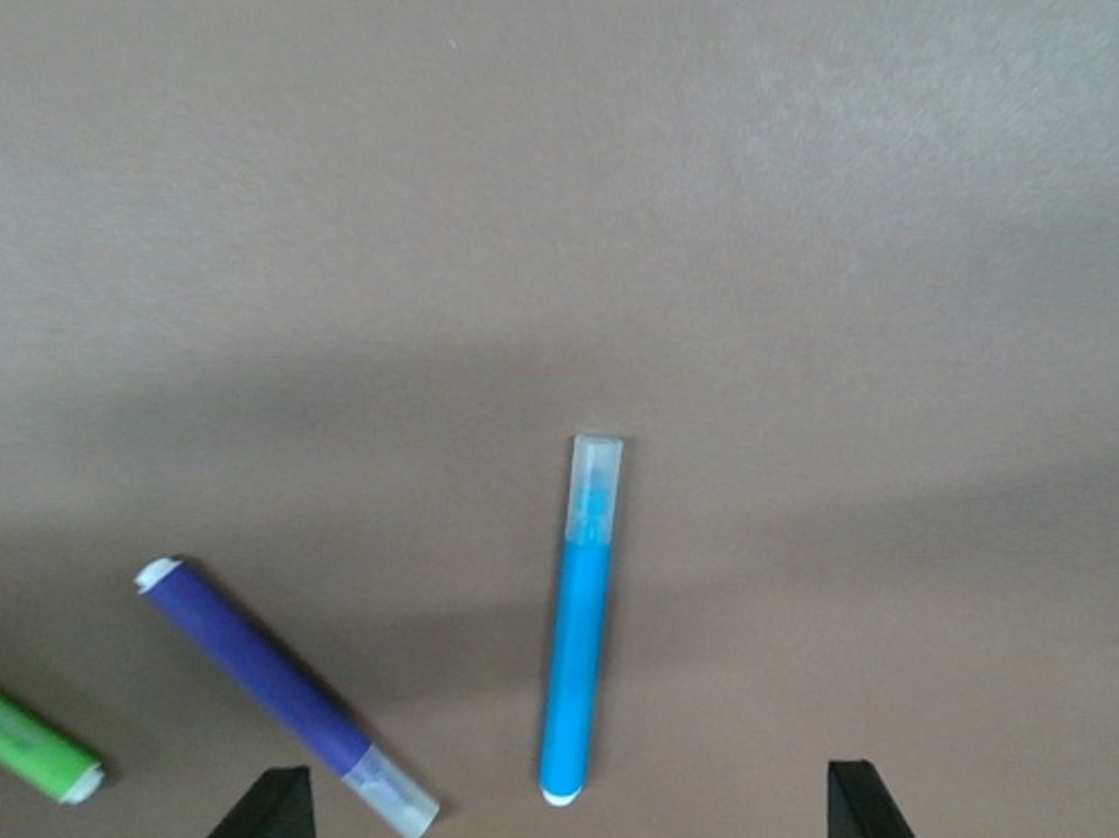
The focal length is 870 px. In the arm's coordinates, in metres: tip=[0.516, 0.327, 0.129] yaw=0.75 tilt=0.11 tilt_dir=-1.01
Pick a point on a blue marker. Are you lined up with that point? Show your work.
Blue marker: pixel (584, 622)
Spot straight below the gripper: (600, 554)
Error right in the image ≈ -0.006 m
Error up in the image ≈ -0.024 m
Image right, in the arm's axes = (cos(yaw), sin(yaw)) = (cos(0.75), sin(0.75)) = (0.732, 0.682)
Image up, in the arm's axes = (-sin(yaw), cos(yaw)) = (-0.682, 0.732)
Move = error right × image right + error up × image up = -0.006 × (0.732, 0.682) + (-0.024) × (-0.682, 0.732) = (0.012, -0.022) m
Target = tip + move = (0.516, 0.327) + (0.012, -0.022) = (0.528, 0.305) m
Length of the move = √(0.012² + (-0.022)²) = 0.025 m
Lined up (within 0.02 m)? 0.025 ≥ 0.02, so no
